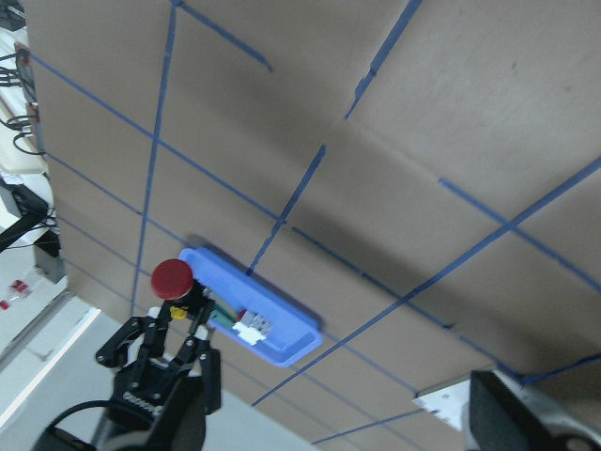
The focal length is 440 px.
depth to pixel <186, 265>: 485 mm
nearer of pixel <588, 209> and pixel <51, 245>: pixel <588, 209>
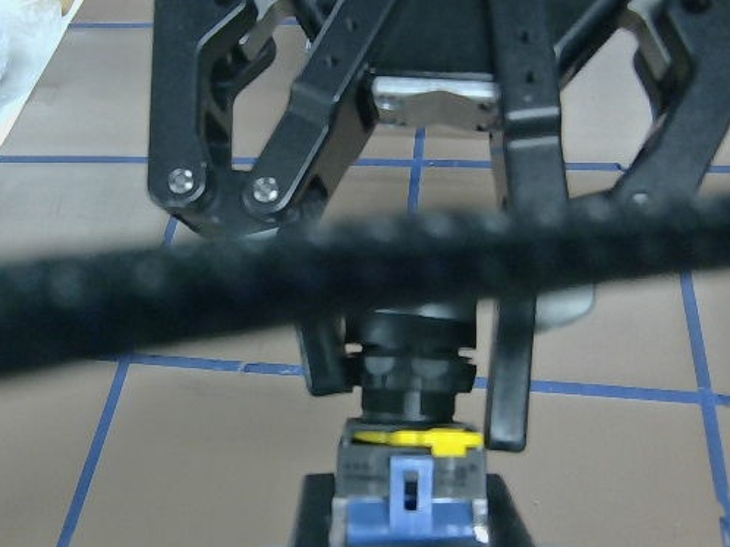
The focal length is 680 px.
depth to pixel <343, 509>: 128 mm
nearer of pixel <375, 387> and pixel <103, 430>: pixel <375, 387>
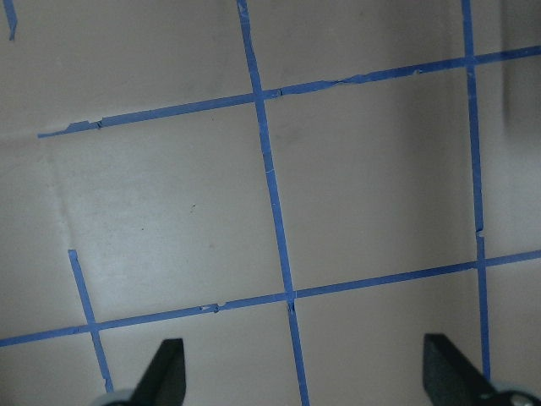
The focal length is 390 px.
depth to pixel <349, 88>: 436 mm
